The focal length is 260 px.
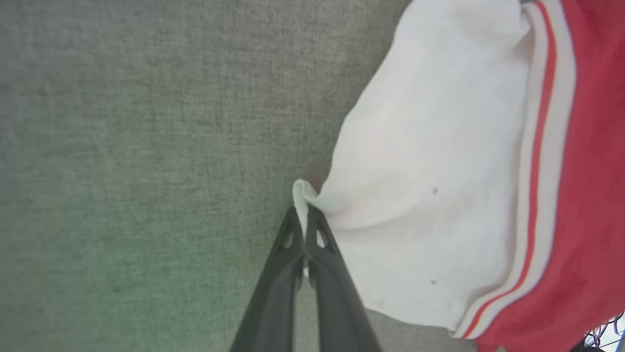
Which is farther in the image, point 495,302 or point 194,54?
point 495,302

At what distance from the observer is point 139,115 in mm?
80

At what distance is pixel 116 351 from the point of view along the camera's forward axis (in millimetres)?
91

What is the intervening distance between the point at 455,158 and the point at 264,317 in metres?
0.10

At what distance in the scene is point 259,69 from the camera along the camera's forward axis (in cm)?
8.5

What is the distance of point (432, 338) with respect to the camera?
15.0 cm

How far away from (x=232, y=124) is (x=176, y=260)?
0.05 metres

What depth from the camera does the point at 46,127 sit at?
0.07 meters

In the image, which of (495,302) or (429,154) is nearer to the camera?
(429,154)

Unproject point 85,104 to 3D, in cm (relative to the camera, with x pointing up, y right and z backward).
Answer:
(2.2, -7.0, -7.4)

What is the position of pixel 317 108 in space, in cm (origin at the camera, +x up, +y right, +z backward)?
(2.5, 0.2, -9.3)

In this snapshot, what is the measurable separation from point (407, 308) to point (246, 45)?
0.14 metres

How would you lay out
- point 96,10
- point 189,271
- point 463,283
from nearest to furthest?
point 96,10 → point 189,271 → point 463,283

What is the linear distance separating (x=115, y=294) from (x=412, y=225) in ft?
0.38

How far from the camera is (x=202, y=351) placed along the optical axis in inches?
4.06

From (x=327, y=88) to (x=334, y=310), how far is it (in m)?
0.07

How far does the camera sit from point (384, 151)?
0.310 ft

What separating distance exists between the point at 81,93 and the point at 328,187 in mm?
84

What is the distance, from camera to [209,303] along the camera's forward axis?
0.10m

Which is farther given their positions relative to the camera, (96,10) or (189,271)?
(189,271)

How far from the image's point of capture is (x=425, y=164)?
103 millimetres

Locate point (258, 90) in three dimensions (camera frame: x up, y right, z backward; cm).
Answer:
(3.0, -1.9, -8.7)

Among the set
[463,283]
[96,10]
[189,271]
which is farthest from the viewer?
[463,283]
